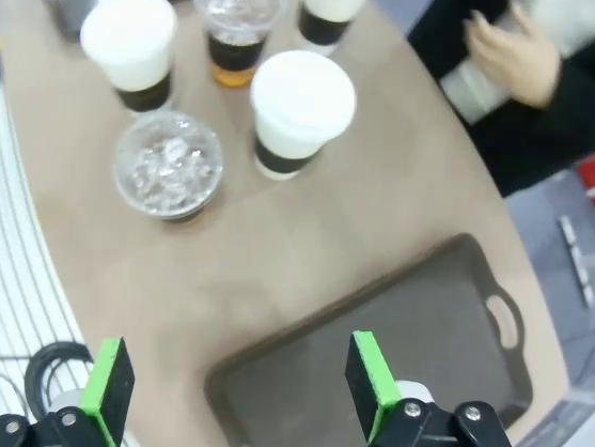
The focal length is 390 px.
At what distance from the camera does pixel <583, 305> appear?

1.671 meters

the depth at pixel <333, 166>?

0.486 meters

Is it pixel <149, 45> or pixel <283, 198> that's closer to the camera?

Pixel <149, 45>

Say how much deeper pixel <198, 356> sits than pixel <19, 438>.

0.345 meters

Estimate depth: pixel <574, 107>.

0.380 meters

